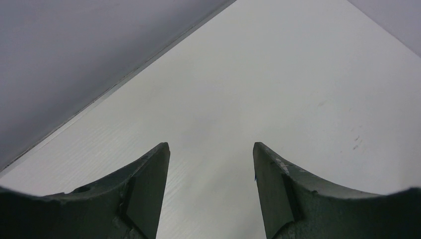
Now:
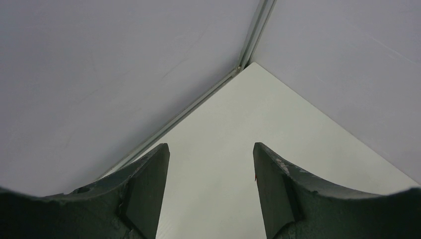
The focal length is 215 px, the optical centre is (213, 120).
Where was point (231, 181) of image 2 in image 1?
[252, 121]
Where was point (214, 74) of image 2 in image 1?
out of view
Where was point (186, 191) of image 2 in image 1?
[188, 132]
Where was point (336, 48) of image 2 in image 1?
out of view
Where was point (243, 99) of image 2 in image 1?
[273, 10]
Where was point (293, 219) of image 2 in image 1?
on the gripper
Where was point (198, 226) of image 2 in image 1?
[203, 178]
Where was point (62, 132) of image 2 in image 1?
out of view
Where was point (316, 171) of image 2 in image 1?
[373, 113]
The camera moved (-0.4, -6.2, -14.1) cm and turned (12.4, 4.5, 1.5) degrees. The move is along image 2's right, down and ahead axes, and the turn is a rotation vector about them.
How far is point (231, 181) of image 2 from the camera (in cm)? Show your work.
In image 1: (252, 121)
Lens distortion: small
With the camera's turn undone = (252, 121) rotated by (-12.4, -4.5, -1.5) degrees = (236, 167)
Disparity in y = 167 - 181 = -14 px
Pixels from centre = 167 - 120 = 47 px
Depth = (focal length * move down - pixels from centre * move ahead) / disparity = (215 * (-6.2) - 47 * (-14.1)) / (-14) = (-1333 - (-662.7)) / (-14) = -670.3 / (-14) = 47.9 cm
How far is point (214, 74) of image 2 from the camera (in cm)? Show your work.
In image 1: out of view, so can't triangulate
Estimated depth ~ 61.0 cm
